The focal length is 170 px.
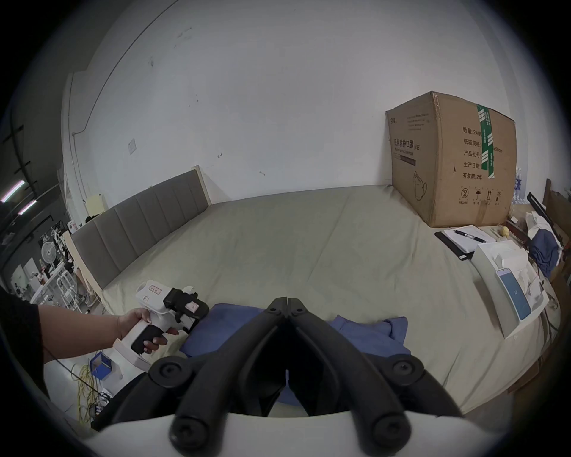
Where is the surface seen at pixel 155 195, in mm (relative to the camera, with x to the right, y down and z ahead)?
(-888, -229, 920)

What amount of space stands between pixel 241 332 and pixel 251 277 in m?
0.43

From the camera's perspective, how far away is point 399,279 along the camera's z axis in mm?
349

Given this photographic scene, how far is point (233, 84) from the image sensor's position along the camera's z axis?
91.5cm

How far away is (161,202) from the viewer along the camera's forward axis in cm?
96.7

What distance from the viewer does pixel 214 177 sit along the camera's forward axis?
1356 mm

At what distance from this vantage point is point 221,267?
0.55 m

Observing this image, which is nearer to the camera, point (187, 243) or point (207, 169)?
point (187, 243)

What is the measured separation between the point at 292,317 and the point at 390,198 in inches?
36.55

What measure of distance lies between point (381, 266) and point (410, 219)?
0.33 metres

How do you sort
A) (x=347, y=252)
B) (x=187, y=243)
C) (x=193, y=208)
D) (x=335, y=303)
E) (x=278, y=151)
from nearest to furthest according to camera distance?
1. (x=335, y=303)
2. (x=347, y=252)
3. (x=187, y=243)
4. (x=278, y=151)
5. (x=193, y=208)

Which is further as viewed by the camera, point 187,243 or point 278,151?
point 278,151

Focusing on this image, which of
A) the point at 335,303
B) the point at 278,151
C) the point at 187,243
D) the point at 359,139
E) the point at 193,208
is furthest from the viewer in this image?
the point at 193,208

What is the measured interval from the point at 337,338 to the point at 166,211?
1298 mm

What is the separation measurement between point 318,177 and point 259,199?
45.1 cm

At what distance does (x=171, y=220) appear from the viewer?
1053mm

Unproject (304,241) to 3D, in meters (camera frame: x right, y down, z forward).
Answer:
(0.067, 0.043, 0.593)

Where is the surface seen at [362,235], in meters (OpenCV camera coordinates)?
(0.268, 0.022, 0.549)

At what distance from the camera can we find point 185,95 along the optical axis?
1.01 meters

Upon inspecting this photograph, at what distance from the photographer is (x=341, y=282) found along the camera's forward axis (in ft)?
1.28

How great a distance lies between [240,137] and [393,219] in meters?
1.14

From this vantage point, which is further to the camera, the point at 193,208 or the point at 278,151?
the point at 193,208

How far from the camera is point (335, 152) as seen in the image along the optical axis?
1.02 meters
